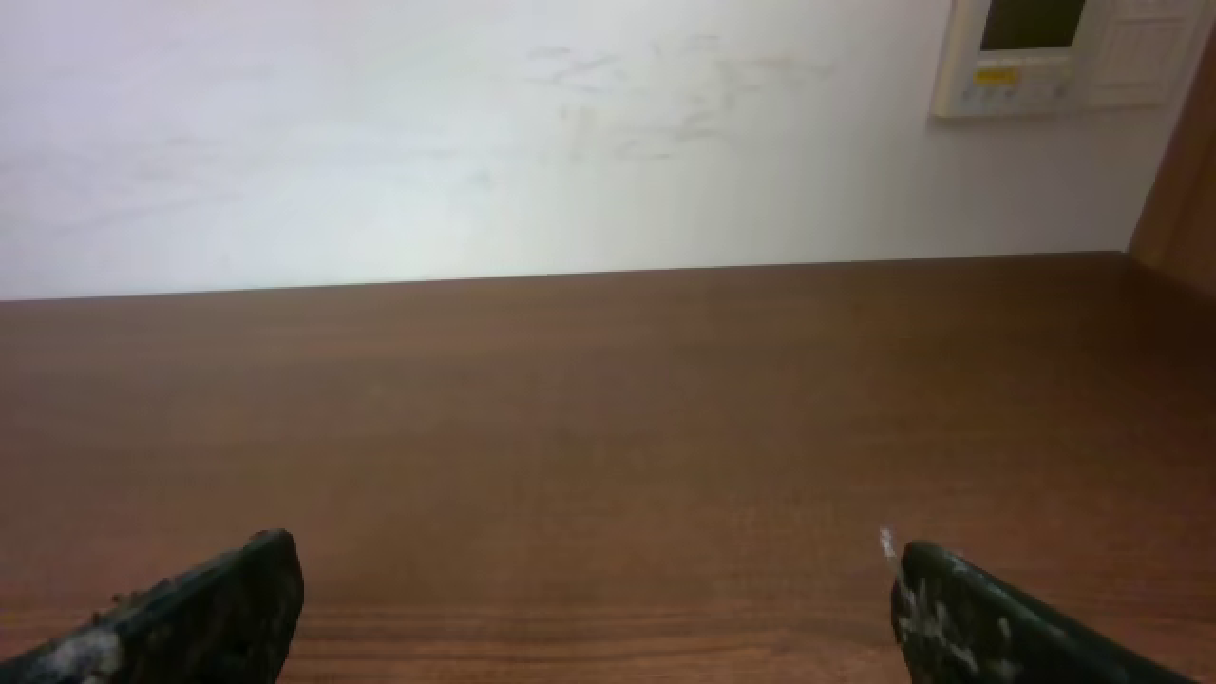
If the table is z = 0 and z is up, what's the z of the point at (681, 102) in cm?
16.2 cm
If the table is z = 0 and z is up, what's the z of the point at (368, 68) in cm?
20.0 cm
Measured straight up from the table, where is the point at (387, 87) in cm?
18.4 cm
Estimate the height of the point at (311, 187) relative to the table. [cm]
10.0 cm
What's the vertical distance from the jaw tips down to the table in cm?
17.1 cm
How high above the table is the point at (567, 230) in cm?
4.7 cm
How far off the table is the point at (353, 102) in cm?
17.4 cm
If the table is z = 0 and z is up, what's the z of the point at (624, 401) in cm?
0.0 cm
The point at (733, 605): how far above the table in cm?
0.0 cm
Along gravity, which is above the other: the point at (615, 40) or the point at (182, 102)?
the point at (615, 40)
